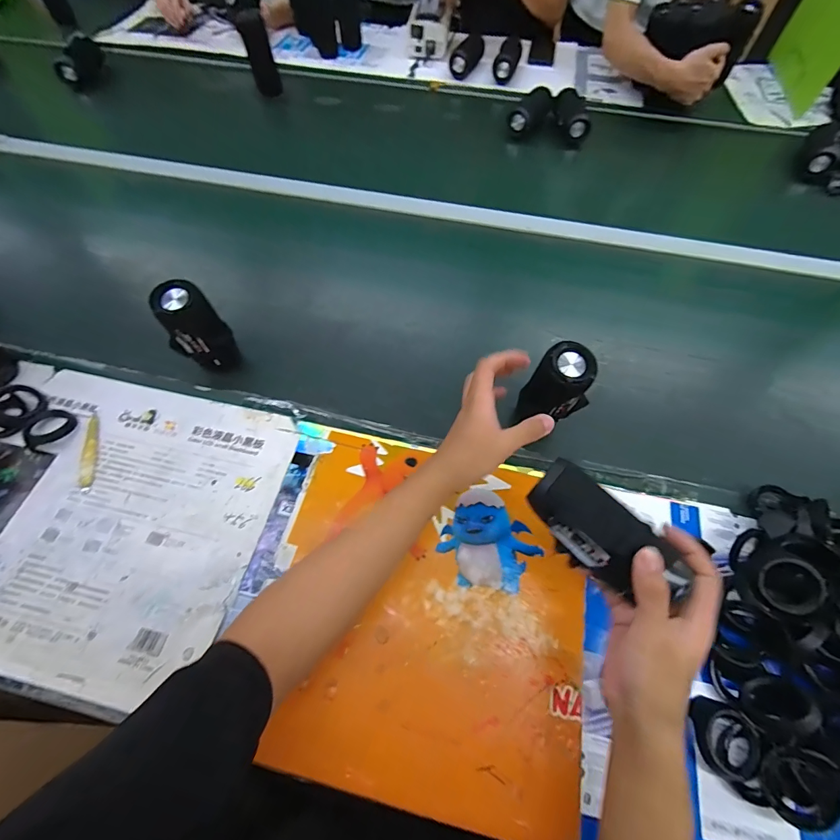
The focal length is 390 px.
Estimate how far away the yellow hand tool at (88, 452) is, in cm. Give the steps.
Opposite edges: (96, 414), (83, 491)
Actual span across the view ~ 10.9 cm
Apparent span = sqrt((96 - 83)**2 + (491 - 414)**2) = 78 px
Distance from the camera = focal length * actual span / apparent span = 390 * 10.9 / 78 = 54.5 cm
